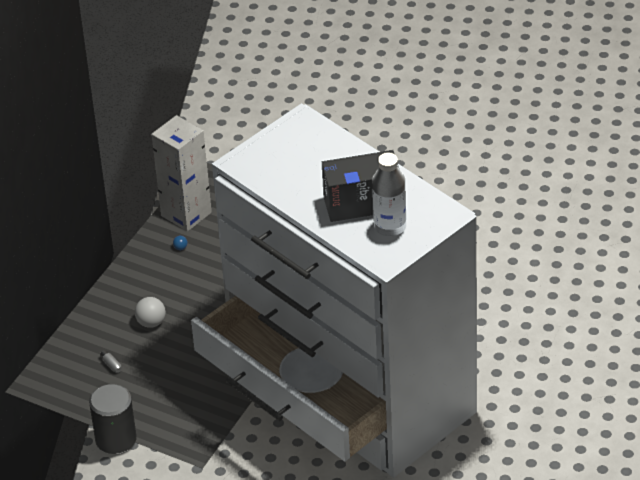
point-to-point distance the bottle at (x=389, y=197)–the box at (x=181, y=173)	0.78 m
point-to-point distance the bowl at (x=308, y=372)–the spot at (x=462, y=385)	0.27 m
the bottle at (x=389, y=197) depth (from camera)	4.18 m
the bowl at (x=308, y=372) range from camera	4.53 m
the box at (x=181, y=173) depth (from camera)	4.86 m
